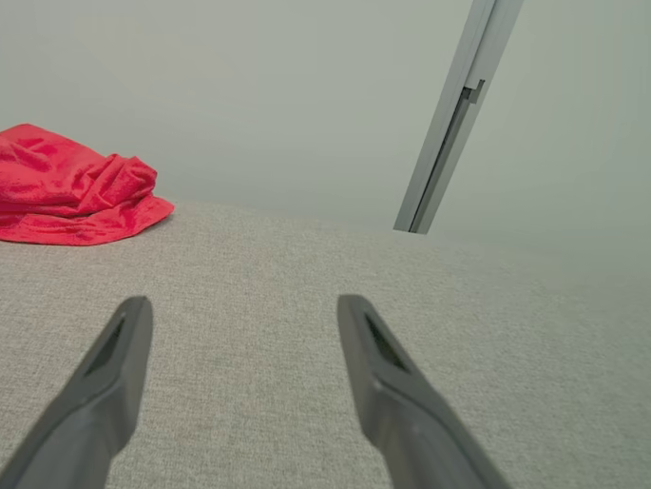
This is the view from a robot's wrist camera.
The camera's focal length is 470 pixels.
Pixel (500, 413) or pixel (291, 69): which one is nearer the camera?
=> Pixel (500, 413).
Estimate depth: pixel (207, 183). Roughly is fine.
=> 74 cm.
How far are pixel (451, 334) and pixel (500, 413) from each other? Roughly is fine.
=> 7 cm.
